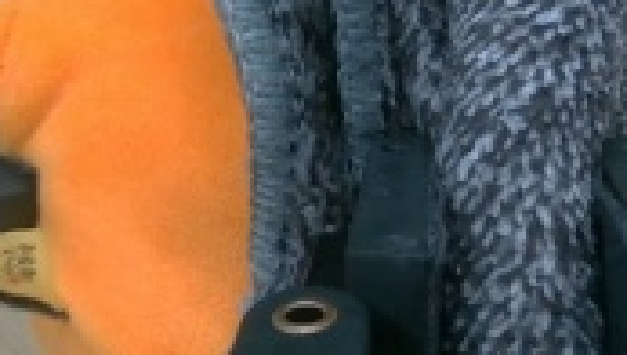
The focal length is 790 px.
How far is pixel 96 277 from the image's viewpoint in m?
0.129

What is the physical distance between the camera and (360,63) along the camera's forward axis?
9.0 centimetres

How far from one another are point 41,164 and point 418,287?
3.46 inches

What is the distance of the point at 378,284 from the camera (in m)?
0.071

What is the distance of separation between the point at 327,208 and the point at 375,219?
19 mm

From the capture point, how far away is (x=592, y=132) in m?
0.083

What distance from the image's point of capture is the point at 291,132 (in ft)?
0.314

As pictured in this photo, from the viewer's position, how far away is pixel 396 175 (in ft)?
0.276

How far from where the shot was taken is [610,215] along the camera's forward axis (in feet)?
0.253

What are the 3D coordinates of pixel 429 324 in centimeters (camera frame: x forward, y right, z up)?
(7.2, 1.1, -1.3)

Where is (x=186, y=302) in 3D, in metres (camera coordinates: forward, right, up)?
(0.123, -0.018, -0.018)

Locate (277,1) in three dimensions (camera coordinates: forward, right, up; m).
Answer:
(0.091, -0.004, 0.020)

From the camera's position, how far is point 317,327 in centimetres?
6.7

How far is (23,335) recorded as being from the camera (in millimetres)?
221

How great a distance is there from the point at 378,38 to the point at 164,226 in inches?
2.09

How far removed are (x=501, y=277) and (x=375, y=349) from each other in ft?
0.056

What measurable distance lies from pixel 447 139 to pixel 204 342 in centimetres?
5.3
